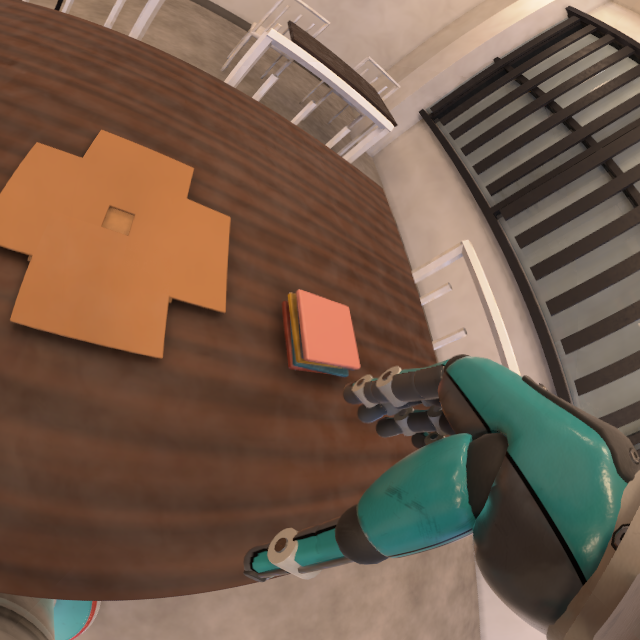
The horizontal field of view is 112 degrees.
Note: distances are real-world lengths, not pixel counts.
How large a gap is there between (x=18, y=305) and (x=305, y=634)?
1.361 metres

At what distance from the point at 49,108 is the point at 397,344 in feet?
2.178

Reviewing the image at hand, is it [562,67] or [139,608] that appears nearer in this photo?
[139,608]

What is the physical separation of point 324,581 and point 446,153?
3.453 m

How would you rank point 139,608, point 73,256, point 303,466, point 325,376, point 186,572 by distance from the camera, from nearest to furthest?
point 186,572 → point 73,256 → point 303,466 → point 325,376 → point 139,608

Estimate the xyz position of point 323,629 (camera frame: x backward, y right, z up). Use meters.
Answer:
(-0.878, 0.014, -1.207)

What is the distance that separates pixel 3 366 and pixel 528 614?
1.010 feet

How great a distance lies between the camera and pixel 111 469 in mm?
202

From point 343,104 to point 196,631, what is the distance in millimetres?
5414

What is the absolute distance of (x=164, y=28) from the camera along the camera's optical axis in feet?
6.037

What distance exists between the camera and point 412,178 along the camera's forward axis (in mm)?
3077

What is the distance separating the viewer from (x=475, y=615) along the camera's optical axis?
1.481 m

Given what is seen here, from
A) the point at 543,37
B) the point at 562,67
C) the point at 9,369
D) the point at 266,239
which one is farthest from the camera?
the point at 543,37

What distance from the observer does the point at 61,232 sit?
9.09 inches

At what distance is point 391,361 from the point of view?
1.777 feet

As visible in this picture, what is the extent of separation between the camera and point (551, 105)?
1.881 meters

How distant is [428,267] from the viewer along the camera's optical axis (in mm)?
845

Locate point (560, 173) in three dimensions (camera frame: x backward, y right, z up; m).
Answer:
(-1.776, 1.750, 1.066)

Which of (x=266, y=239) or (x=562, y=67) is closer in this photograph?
(x=266, y=239)

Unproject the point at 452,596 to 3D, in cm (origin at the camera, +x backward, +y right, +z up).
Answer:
(-142.3, 83.0, -173.2)

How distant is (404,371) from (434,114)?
3.728m

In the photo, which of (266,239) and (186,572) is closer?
(186,572)

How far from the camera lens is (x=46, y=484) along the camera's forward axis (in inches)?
6.28
